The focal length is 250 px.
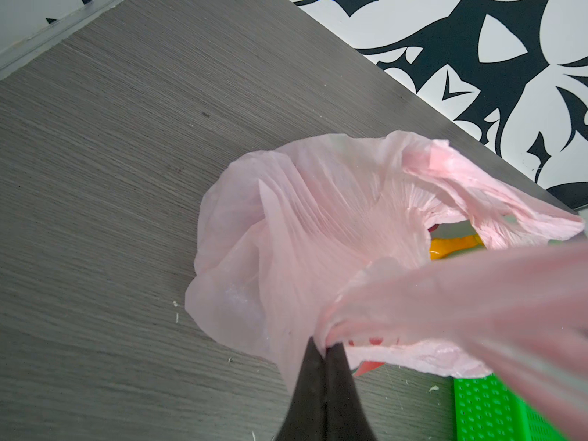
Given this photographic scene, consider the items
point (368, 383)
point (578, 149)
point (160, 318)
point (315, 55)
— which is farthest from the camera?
point (578, 149)

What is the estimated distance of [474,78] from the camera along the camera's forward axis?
1.623ft

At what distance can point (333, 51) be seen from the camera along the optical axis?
0.46 m

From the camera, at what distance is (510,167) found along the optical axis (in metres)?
0.58

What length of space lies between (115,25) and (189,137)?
160 millimetres

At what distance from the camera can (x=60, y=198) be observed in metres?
0.23

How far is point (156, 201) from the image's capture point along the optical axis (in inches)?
10.05

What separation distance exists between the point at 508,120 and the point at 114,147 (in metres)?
0.77

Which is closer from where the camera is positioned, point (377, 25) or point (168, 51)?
point (168, 51)

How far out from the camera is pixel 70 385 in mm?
193

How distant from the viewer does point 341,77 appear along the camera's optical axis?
1.451 feet

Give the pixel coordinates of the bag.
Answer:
(304,229)

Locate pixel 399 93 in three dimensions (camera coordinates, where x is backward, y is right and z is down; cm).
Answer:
(-50.0, 22.9, -25.7)

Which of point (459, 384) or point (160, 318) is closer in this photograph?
point (160, 318)

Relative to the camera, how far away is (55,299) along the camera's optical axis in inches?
8.15

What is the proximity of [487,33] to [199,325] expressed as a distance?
0.66 m

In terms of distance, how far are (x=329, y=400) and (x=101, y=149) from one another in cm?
29.1

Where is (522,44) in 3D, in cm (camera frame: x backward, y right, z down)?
(-42.5, 45.3, -32.7)
